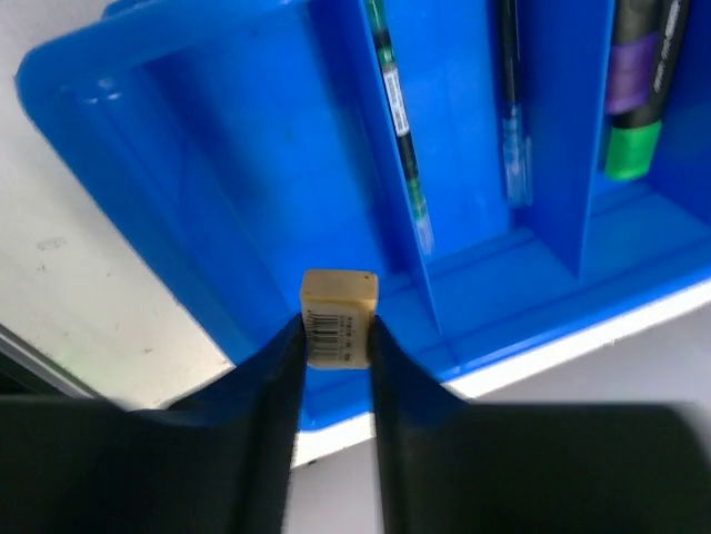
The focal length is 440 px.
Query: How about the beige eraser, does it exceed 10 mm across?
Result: Yep
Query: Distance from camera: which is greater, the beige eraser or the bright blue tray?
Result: The bright blue tray
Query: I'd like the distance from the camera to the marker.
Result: Roughly 212 mm
